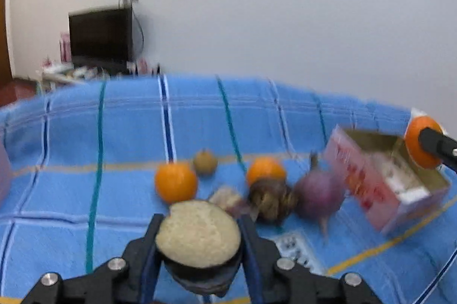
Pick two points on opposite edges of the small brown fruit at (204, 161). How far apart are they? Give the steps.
Physical span ≈ 2.7 cm
Edges: (200, 151), (211, 175)
Span in the image = √((211 - 200)² + (175 - 151)²) = 26 px
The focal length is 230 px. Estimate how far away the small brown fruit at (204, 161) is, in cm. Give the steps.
Depth = focal length · physical span / span in the image = 230 · 2.7 / 26 = 23.9 cm
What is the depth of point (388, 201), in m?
0.174
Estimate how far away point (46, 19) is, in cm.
182.1
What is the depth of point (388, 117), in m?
0.370
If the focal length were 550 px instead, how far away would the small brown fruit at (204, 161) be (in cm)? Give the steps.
Depth = focal length · physical span / span in the image = 550 · 2.7 / 26 = 57.1 cm
